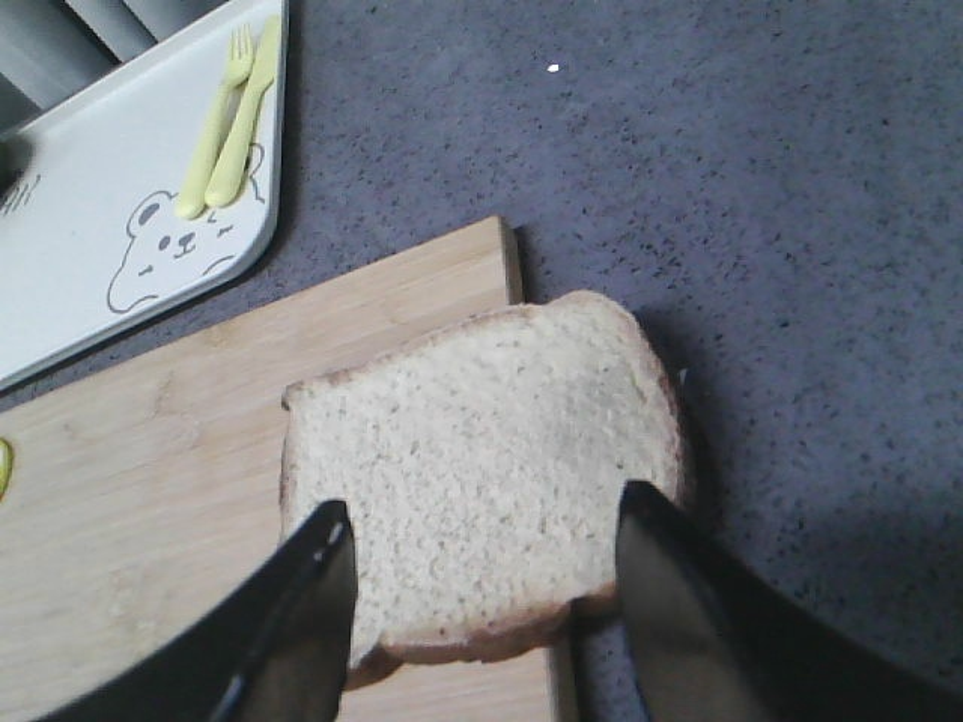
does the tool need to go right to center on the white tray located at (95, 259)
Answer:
No.
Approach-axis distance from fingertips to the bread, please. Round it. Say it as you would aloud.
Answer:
Ten centimetres.
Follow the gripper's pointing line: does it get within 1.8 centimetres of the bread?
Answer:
No.
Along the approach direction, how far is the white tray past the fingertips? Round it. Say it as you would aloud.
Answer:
Thirty-four centimetres.
